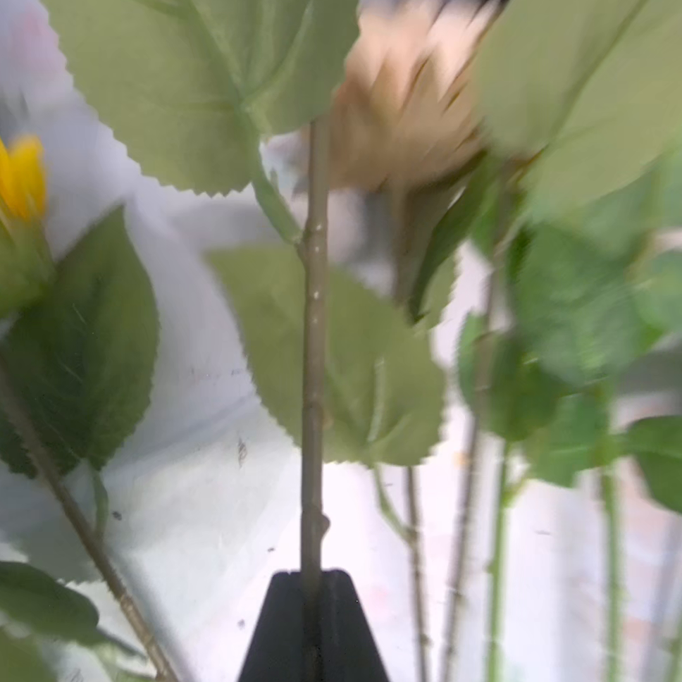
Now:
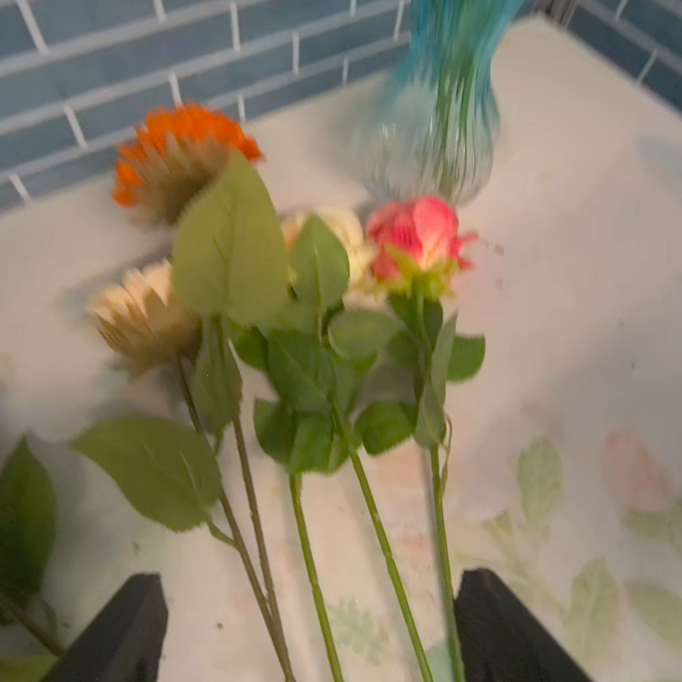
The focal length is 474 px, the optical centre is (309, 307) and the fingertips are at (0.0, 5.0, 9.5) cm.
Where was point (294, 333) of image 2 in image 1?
[581, 243]
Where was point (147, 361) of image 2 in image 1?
[347, 174]
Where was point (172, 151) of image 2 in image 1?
out of view
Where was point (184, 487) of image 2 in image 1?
[354, 411]
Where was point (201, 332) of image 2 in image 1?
[467, 172]
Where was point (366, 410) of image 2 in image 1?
[655, 420]
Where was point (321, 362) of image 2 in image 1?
[616, 311]
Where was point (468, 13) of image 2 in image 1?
out of view
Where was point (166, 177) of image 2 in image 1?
out of view
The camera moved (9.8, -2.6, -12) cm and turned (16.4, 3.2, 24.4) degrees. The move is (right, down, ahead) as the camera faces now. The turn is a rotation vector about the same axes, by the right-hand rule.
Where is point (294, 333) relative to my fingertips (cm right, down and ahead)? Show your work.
In image 1: (581, 243)
Lens distortion: small
Without the rotation = (581, 243) rotated by (-16.4, -3.2, -24.4) degrees = (520, 279)
Parallax in x = 520 - 294 = 226 px
Pixels from centre = 520 - 309 = 211 px
Depth = (focal length × move right - pixels from centre × move ahead) / parallax = (474 × 9.8 - 211 × (-12)) / 226 = (4645.2 - (-2532)) / 226 = 7177.2 / 226 = 31.8 cm
Right of the camera = (x - centre x) × depth / focal length = (294 - 309) × 31.8 / 474 = -1.0 cm
Down from the camera = (y - centre y) × depth / focal length = (333 - 307) × 31.8 / 474 = 1.7 cm
From the fingertips = (right, down, depth) - fingertips = (-1.0, 1.7, 31.8) - (0.0, 5.0, 9.5) = (-1.0, -3.3, 22.3) cm
Between the fingers? no
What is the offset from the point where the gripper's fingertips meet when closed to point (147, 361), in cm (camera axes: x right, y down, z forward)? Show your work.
In image 1: (347, 174)
Lens distortion: small
Without the rotation = (347, 174) rotated by (-16.4, -3.2, -24.4) degrees = (292, 311)
Parallax in x = 292 - 147 = 145 px
Pixels from centre = 292 - 309 = -17 px
Depth = (focal length × move right - pixels from centre × move ahead) / parallax = (474 × 9.8 - (-17) × (-12)) / 145 = (4645.2 - 204) / 145 = 4441.2 / 145 = 30.6 cm
Right of the camera ≈ -10.5 cm
Down from the camera ≈ 3.2 cm
From the fingertips = (right, down, depth) - fingertips = (-10.5, 3.2, 30.6) - (0.0, 5.0, 9.5) = (-10.5, -1.8, 21.1) cm
Between the fingers? no
